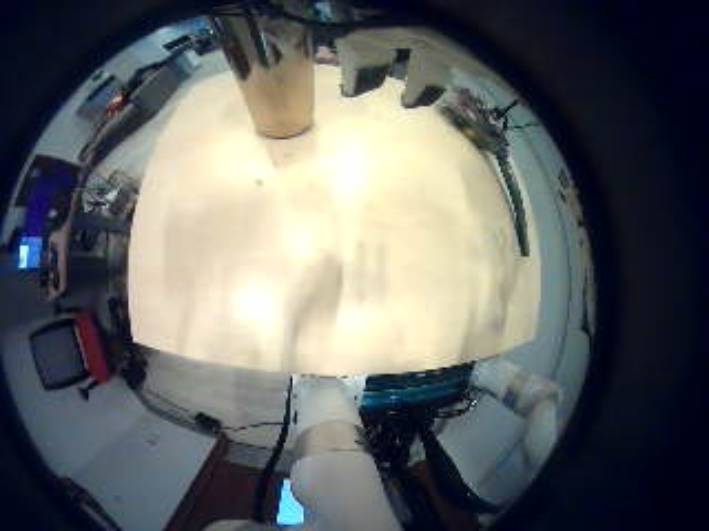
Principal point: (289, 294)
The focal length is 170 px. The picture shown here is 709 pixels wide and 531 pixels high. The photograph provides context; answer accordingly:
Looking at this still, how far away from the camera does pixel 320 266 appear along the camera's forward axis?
0.229 m

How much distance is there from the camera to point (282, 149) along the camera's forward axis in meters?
0.218

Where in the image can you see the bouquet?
(512, 182)

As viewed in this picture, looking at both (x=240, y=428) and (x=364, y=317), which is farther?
(x=240, y=428)

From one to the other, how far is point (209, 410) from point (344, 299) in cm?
136.6

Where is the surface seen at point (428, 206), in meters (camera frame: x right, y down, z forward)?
(0.228, -0.148, 0.205)

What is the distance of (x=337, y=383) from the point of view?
0.259 metres

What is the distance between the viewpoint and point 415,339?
22.4 centimetres

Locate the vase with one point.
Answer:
[278,94]

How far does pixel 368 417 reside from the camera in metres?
0.299

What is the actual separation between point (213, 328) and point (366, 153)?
38.7 cm

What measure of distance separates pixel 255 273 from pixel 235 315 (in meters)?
0.072

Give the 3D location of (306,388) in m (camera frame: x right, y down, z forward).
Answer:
(0.024, 0.159, 0.257)

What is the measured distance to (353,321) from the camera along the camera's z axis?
0.231m

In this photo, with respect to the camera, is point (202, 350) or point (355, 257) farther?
point (202, 350)

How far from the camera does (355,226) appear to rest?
22.0 centimetres

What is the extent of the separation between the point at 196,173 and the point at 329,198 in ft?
0.797

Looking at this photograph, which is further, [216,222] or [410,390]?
[410,390]

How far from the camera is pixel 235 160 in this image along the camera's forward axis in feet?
0.736
